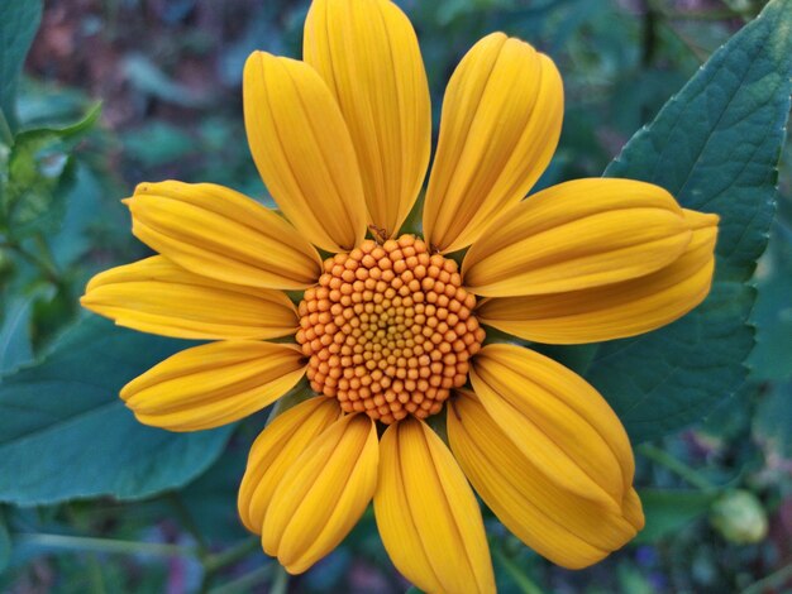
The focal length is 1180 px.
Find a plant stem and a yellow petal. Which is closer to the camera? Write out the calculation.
Plant stem: pixel (106, 545), depth: about 22.1 cm
Yellow petal: pixel (614, 300), depth: about 14.9 cm
Comparison: 14.9 < 22.1
Answer: yellow petal
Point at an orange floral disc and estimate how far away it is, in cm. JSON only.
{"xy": [389, 330], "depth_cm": 16.2}
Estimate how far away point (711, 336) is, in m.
0.166
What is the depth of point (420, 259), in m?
0.161
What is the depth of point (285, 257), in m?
0.161
